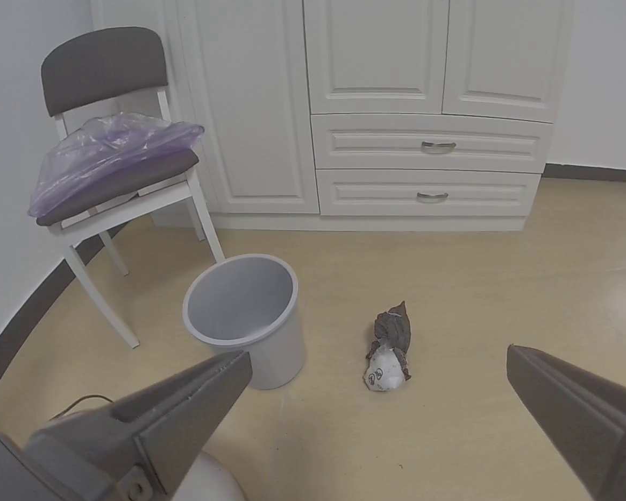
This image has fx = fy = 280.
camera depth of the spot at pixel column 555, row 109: 583mm
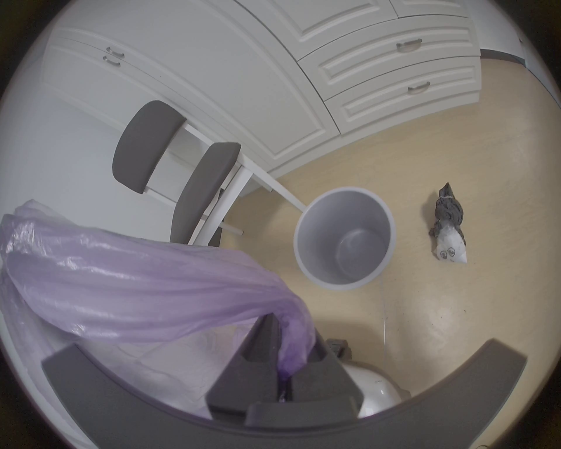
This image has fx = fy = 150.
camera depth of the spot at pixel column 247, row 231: 917mm
